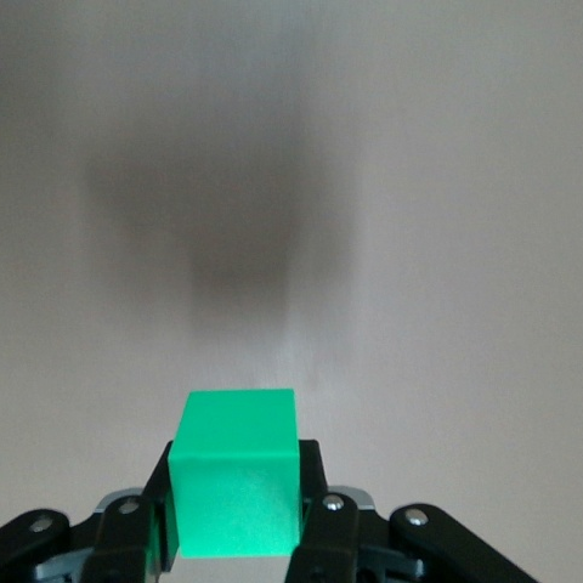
Guess the length of the green cube.
50 mm.

Tell me how wide the green cube is.
34 mm.

Depth estimate for the green cube, please.
125 mm.

